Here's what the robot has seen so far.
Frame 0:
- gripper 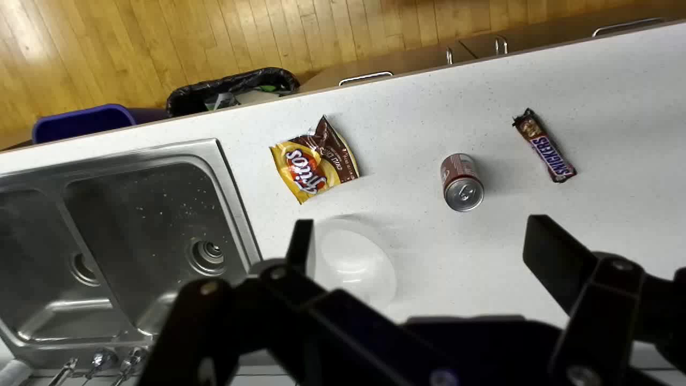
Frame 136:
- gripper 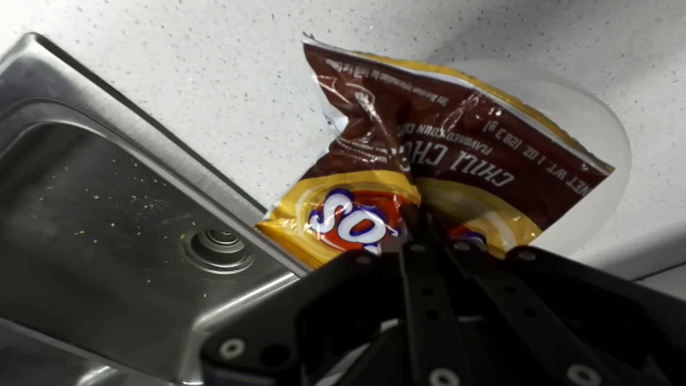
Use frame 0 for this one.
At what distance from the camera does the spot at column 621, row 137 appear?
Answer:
23.1 inches
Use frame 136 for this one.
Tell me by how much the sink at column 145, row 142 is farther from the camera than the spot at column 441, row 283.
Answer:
9.2 inches
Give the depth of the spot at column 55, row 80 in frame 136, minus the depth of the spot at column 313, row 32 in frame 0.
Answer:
-45.4 inches
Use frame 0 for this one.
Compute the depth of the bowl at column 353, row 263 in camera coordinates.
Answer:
30.2 inches
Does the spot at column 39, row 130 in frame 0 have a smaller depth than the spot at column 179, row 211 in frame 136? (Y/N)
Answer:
N
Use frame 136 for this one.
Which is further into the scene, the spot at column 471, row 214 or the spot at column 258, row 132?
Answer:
The spot at column 258, row 132
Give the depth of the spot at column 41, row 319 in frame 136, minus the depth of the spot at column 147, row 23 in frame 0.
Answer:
-40.9 inches
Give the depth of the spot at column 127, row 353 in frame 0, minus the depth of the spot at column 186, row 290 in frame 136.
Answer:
14.3 inches
